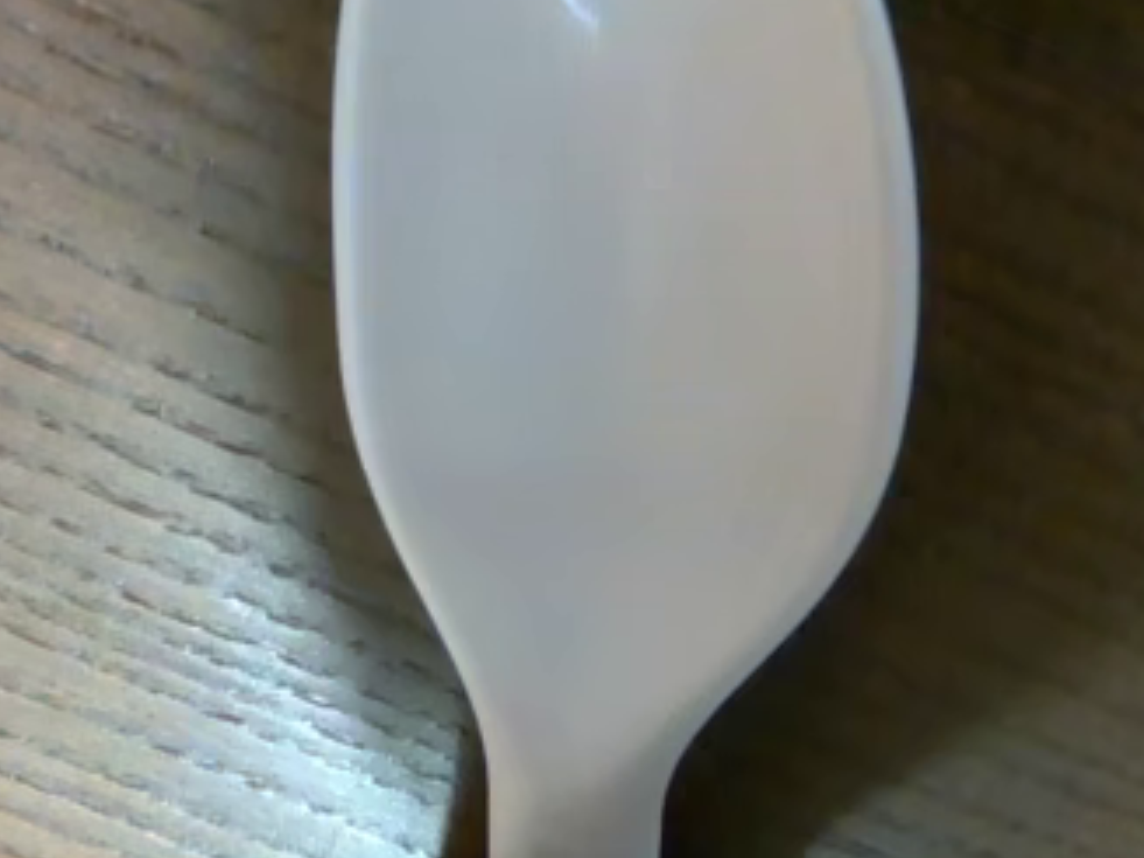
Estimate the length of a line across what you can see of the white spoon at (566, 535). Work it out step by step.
True size ≈ 2.9 cm
Edge pixels: (393, 535), (858, 535)
Apparent size = 858 - 393 = 465 px
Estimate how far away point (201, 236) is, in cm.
7.1
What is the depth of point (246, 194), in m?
0.069
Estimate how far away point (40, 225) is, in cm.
7.1
